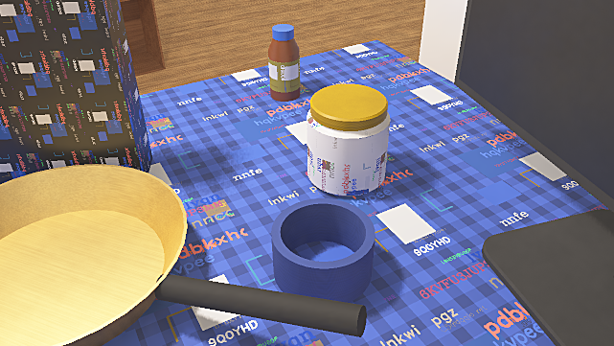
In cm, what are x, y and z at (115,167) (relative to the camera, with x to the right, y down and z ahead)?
(-20.3, -0.6, 55.8)

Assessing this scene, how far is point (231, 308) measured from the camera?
400 mm

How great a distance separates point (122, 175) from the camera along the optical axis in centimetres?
55.7

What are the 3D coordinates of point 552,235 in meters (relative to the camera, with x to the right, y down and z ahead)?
(0.239, 0.061, 0.519)

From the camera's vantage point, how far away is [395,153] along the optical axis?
2.149 feet

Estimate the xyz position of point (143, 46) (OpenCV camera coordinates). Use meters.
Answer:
(-0.754, -0.582, 2.413)

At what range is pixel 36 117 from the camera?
54.1 cm

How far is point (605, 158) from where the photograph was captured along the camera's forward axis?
0.442 meters

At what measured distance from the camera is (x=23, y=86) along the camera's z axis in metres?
0.520

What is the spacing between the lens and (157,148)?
67.0cm

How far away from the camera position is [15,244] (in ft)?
1.713

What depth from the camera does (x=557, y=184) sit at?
23.67 inches

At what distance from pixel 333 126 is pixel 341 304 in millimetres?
215
